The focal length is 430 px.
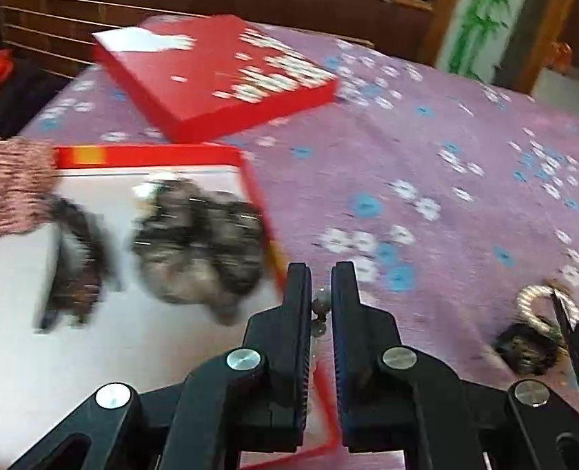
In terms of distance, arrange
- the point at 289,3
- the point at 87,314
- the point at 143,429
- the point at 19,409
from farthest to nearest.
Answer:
the point at 289,3 > the point at 87,314 > the point at 19,409 > the point at 143,429

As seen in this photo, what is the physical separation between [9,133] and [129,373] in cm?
84.9

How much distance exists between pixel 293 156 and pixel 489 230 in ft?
0.718

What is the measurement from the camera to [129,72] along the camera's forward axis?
16.69 inches

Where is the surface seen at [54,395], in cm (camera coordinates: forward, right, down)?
(21.5, -14.1, 10.2)

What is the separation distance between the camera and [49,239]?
0.947 feet

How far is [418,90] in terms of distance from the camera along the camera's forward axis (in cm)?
60.5

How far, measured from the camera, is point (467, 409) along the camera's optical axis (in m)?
0.068

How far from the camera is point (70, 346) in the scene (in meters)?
0.239

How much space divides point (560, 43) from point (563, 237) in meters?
4.262

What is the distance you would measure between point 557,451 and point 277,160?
0.389 m

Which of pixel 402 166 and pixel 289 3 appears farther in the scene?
pixel 289 3

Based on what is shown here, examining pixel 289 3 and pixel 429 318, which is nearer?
pixel 429 318

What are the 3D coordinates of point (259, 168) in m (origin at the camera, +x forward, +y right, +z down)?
(0.408, -0.029, -0.064)

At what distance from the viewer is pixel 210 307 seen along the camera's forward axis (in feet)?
0.914

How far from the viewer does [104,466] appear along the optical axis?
0.188ft

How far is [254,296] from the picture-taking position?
0.297 metres

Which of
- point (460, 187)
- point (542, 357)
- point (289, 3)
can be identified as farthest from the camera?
point (289, 3)

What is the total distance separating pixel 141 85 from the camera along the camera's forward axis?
0.412m

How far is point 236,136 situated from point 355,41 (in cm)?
49.9

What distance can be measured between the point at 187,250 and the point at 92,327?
0.277 ft

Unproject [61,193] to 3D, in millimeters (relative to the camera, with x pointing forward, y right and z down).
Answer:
(322, -195, -28)

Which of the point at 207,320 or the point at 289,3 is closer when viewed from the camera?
the point at 207,320
